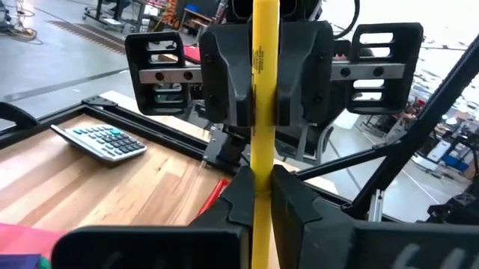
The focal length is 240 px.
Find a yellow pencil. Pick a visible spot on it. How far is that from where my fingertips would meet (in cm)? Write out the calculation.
Where the fingertips would meet: pixel (263, 178), depth ≈ 11.0 cm
Yellow pencil: pixel (263, 149), depth ≈ 10.6 cm
Ahead = object depth - fingertip depth = 10.6 - 11.0 = -0.4 cm
Right of the fingertips ≈ 0.0 cm
Down from the fingertips ≈ -1.3 cm
Straight-line distance = √(ahead² + right² + down²) = √((-0.4)² + 0.0² + (-1.3)²) = 1.4 cm
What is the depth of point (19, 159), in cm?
38.4
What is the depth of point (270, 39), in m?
0.101
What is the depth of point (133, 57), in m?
0.172
